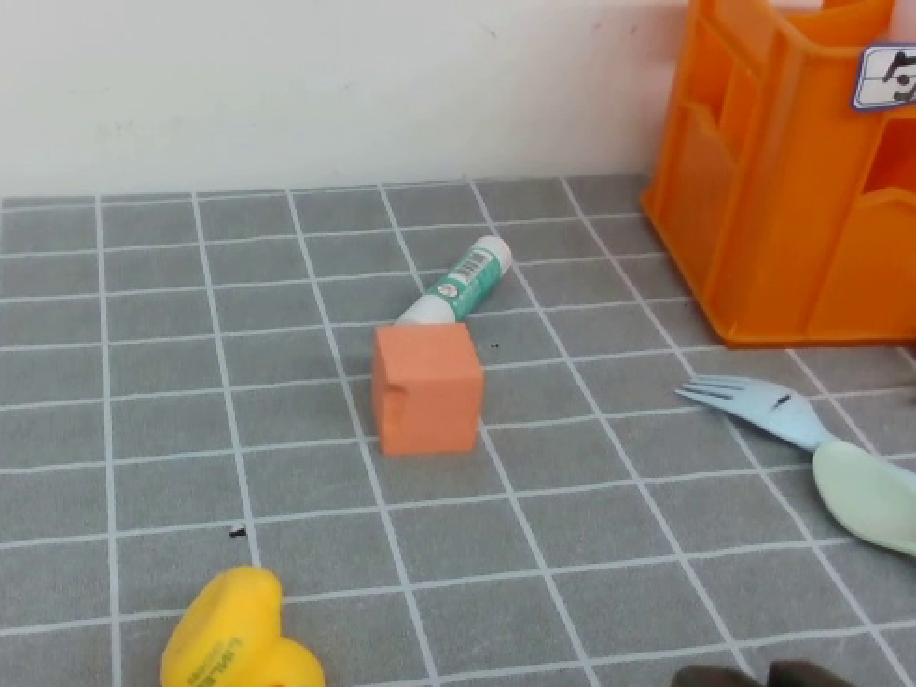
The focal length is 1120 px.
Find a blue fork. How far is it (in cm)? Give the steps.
Location: (758, 409)
Opposite edges: (699, 376), (833, 435)
Size in pixels = √((833 − 699)² + (435 − 376)²) = 146 px
True size ≈ 5.9 cm
Depth = focal length × true size / size in pixels = 1120 × 5.9 / 146 = 45.3 cm
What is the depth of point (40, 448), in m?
0.450
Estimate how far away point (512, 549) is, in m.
0.406
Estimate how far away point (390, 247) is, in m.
0.573
